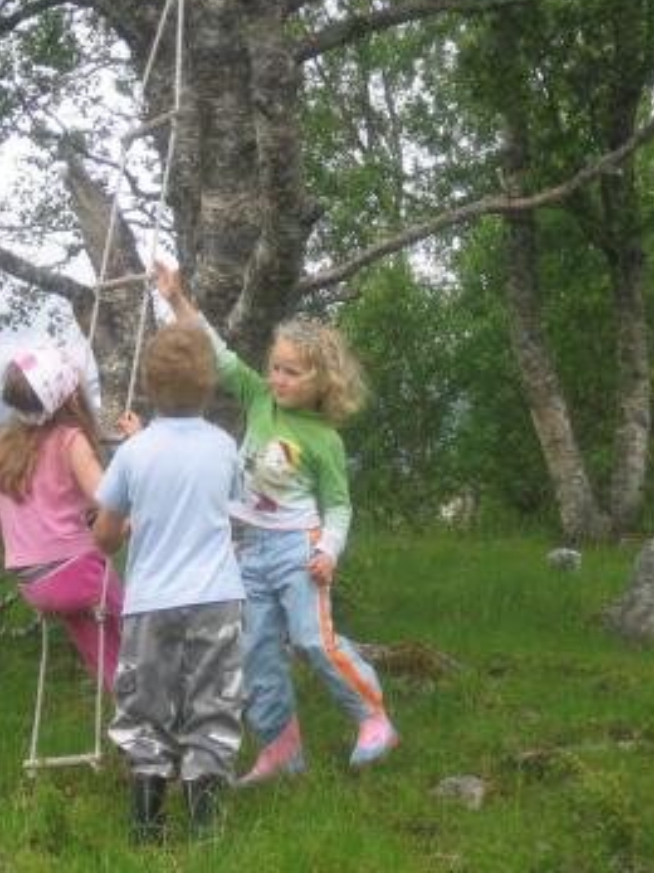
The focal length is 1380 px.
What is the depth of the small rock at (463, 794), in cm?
575.2
